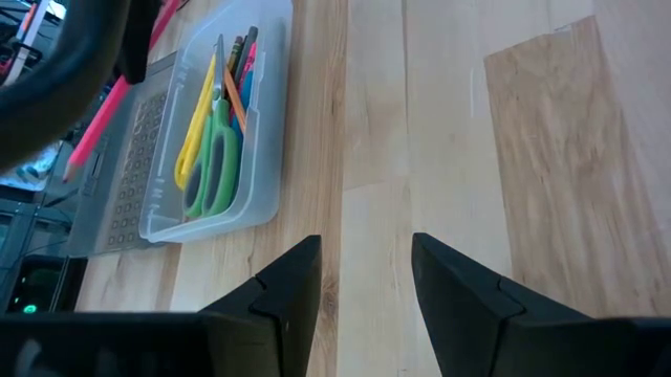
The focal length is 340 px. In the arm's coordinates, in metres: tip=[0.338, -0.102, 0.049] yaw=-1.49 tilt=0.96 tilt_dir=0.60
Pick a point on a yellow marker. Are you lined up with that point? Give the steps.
Yellow marker: at (199, 125)
Where the gripper would land if it went straight down: (437, 280)
Offset right in the picture: about -0.193 m
Offset up in the picture: about 0.156 m
Picture right, in the arm's axes = (cos(yaw), sin(yaw)) = (cos(-1.49), sin(-1.49)) = (0.081, -0.997)
Picture up, in the arm's axes = (-sin(yaw), cos(yaw)) = (0.997, 0.081)
Move = offset right * picture right + offset up * picture up = -0.193 * (0.081, -0.997) + 0.156 * (0.997, 0.081) = (0.140, 0.205) m
Goal = tip + move = (0.338, -0.102) + (0.140, 0.205) = (0.478, 0.103) m
Distance to move = sqrt(0.140^2 + 0.205^2) = 0.248 m
Lined up (within 0.02 m)? 0.248 >= 0.02, so no
